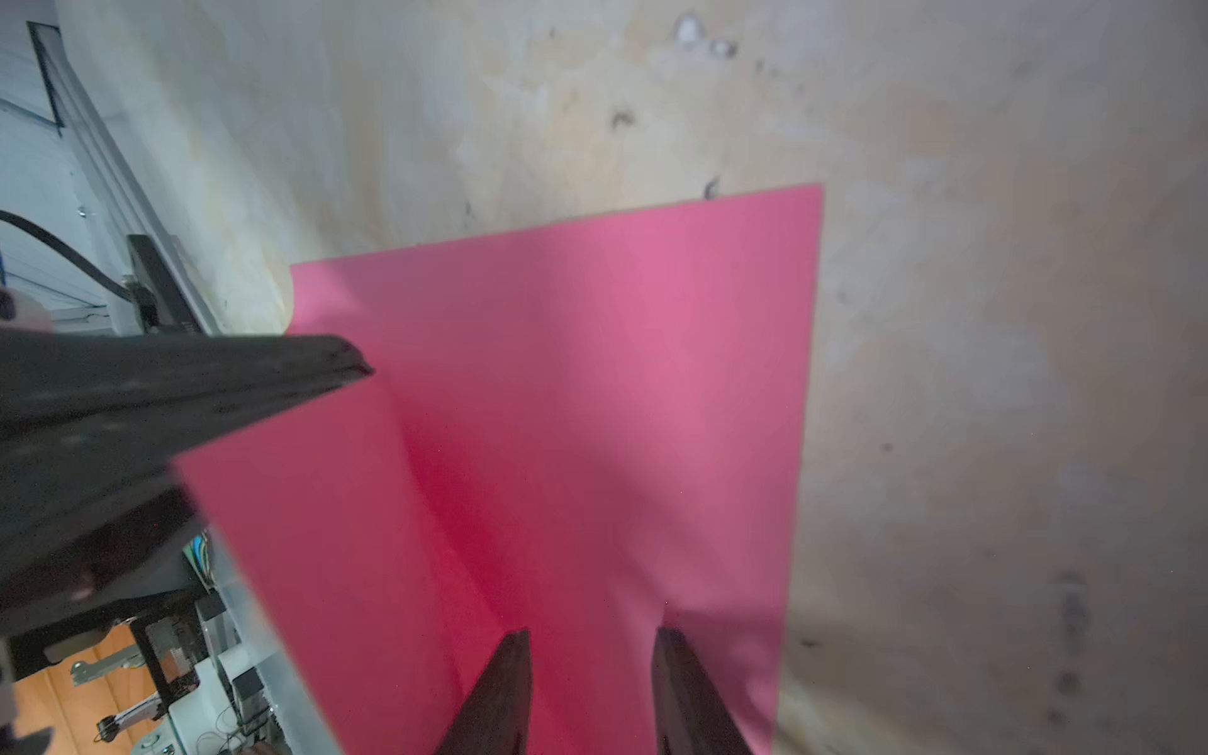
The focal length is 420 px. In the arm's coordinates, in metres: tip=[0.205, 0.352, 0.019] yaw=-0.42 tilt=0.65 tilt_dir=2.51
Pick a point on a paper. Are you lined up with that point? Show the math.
Paper: at (589, 392)
Spot straight below the gripper: (611, 624)
Offset right in the image ≈ -0.005 m
Offset up in the image ≈ 0.053 m
Image right, in the arm's axes = (cos(yaw), sin(yaw)) = (cos(-0.42), sin(-0.42)) = (0.913, -0.408)
Image up, in the arm's axes = (-sin(yaw), cos(yaw)) = (0.408, 0.913)
Move = offset right · image right + offset up · image up = -0.005 · (0.913, -0.408) + 0.053 · (0.408, 0.913) = (0.017, 0.050) m
Target = tip + move = (0.205, 0.352) + (0.017, 0.050) = (0.222, 0.402) m
Length of the move = √(0.017² + 0.050²) = 0.053 m
Lined up (within 0.02 m)? 0.053 ≥ 0.02, so no
